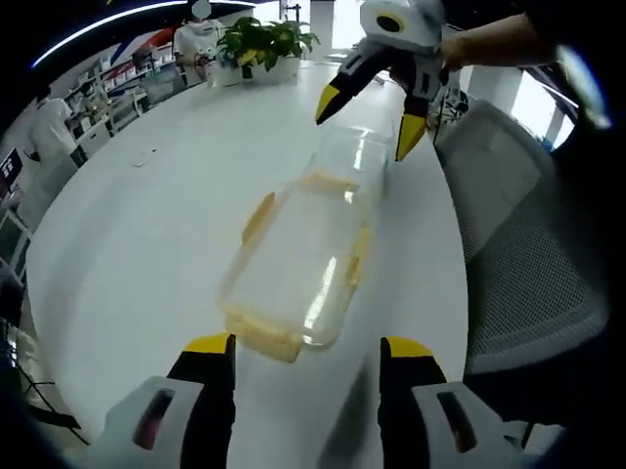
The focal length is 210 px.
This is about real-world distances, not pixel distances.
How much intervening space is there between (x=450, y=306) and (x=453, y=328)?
0.024 meters

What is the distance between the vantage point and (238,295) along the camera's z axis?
0.173 metres

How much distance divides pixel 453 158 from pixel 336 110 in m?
0.292

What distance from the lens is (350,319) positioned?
6.43 inches

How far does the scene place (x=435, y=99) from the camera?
13.7 cm

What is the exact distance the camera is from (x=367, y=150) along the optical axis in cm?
31.8

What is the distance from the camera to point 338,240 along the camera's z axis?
21.0 centimetres

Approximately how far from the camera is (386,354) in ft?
0.286

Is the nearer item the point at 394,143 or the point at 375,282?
the point at 375,282

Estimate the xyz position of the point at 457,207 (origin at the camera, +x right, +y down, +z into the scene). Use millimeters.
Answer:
(258, -59, 295)

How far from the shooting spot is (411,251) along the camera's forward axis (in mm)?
204

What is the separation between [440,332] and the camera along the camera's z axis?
15.3 cm

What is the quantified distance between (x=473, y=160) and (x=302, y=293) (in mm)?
374

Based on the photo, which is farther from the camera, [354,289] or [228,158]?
[228,158]

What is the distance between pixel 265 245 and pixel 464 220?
1.009ft

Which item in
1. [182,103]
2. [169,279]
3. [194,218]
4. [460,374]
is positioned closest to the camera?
[460,374]

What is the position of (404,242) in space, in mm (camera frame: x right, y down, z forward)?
(102, 2, 211)

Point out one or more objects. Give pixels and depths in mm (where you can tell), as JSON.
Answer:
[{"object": "white table", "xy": [146, 254], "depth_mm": 193}, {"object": "grey mesh chair", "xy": [527, 254]}, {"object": "clear plastic food container", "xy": [302, 259]}]
